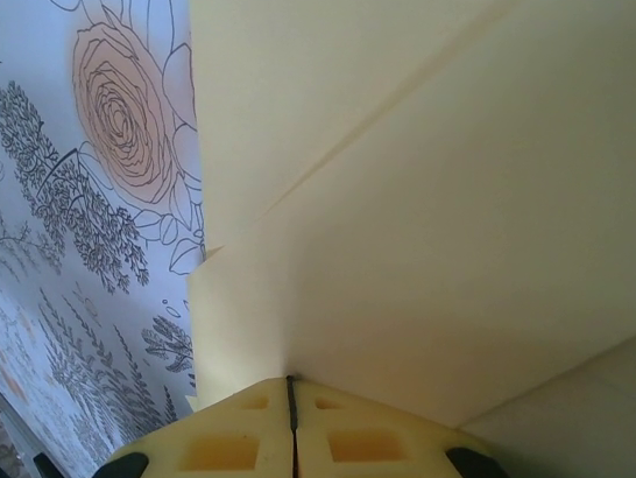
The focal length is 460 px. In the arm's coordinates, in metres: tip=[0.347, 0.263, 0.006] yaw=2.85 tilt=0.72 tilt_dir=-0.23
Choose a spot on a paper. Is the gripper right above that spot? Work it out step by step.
Paper: at (470, 253)
Going straight down, the gripper lands at: (297, 397)
Offset right in the image ≈ 0.029 m
Offset up in the image ≈ 0.046 m
Image right, in the arm's axes = (cos(yaw), sin(yaw)) = (cos(2.85), sin(2.85)) = (-0.958, 0.287)
Image up, in the arm's axes = (-sin(yaw), cos(yaw)) = (-0.287, -0.958)
Move = offset right · image right + offset up · image up = 0.029 · (-0.958, 0.287) + 0.046 · (-0.287, -0.958) = (-0.041, -0.036) m
Goal = tip + move = (0.347, 0.263) + (-0.041, -0.036) = (0.306, 0.227) m
Distance to move = √((-0.041)² + (-0.036)²) = 0.055 m
Lined up (within 0.02 m)? 0.055 ≥ 0.02, so no
